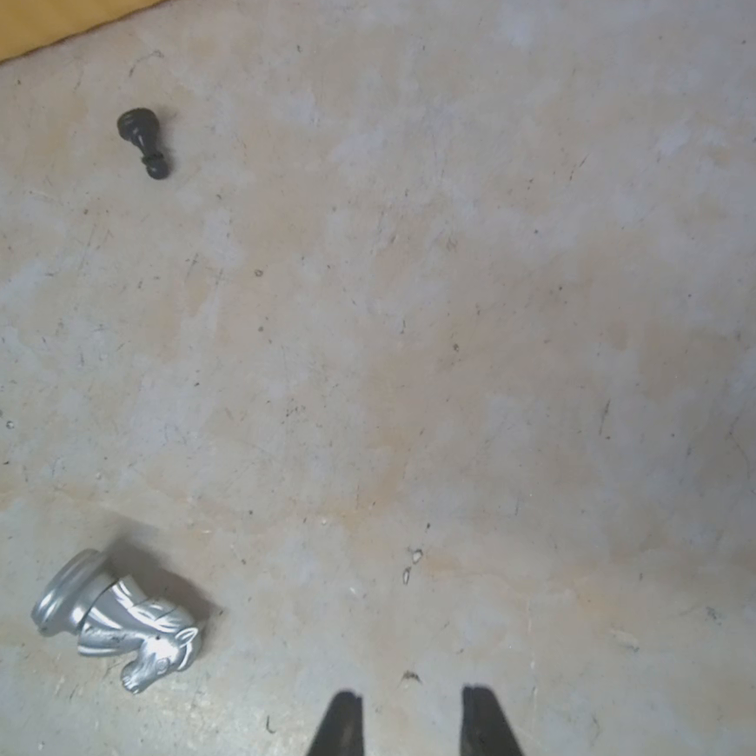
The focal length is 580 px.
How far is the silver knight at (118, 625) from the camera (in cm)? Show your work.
Physical span ~ 5.0 cm
Opposite edges: (54, 578), (180, 670)
Span in pixels = sqrt((180 - 54)**2 + (670 - 578)**2) = 156 px
Depth = focal length * physical span / span in pixels = 580 * 5.0 / 156 = 18.6 cm
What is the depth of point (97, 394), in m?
0.225
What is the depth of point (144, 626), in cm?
19.6
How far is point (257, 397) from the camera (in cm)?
21.5
